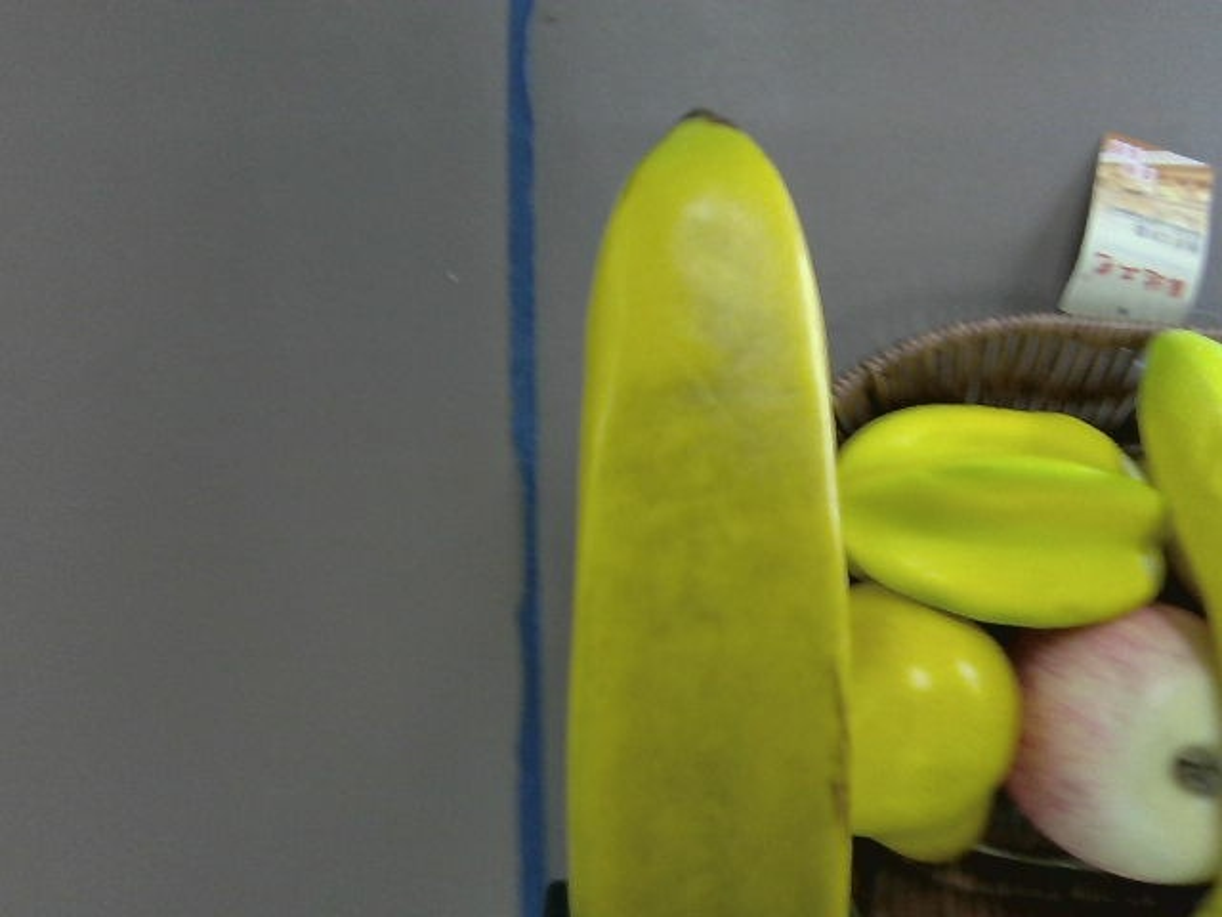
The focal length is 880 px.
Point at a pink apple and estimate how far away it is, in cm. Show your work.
Location: (1117, 774)
Endpoints: (1115, 619), (1115, 872)
Span in pixels = 872 - 619 = 253 px
Real span ≈ 7.0 cm
Depth = focal length * real span / span in pixels = 880 * 7.0 / 253 = 24.3 cm
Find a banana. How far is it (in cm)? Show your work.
Location: (707, 782)
Endpoints: (579, 514), (835, 514)
Span in pixels = 835 - 579 = 256 px
Real span ≈ 3.2 cm
Depth = focal length * real span / span in pixels = 880 * 3.2 / 256 = 11.0 cm
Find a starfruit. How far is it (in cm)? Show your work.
Location: (995, 514)
Endpoints: (1001, 407), (1001, 623)
Span in pixels = 623 - 407 = 216 px
Real span ≈ 6.8 cm
Depth = focal length * real span / span in pixels = 880 * 6.8 / 216 = 27.7 cm
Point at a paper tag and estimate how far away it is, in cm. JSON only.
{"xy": [1142, 253], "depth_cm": 31.5}
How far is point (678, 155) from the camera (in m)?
0.123
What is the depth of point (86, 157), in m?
0.329
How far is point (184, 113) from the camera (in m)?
0.330
